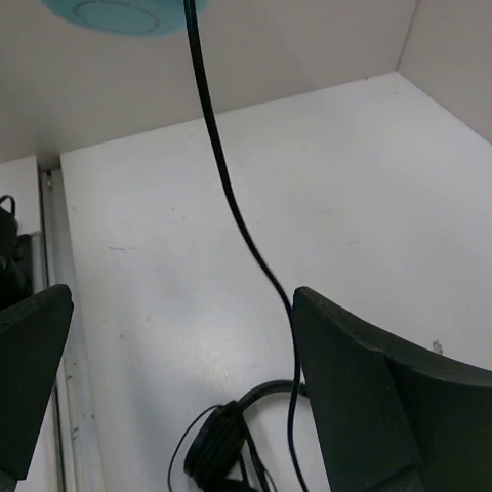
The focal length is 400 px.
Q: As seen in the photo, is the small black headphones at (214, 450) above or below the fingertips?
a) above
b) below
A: b) below
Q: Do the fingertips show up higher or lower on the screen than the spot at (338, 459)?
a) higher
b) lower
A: a) higher
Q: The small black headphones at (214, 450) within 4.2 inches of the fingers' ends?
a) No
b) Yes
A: a) No
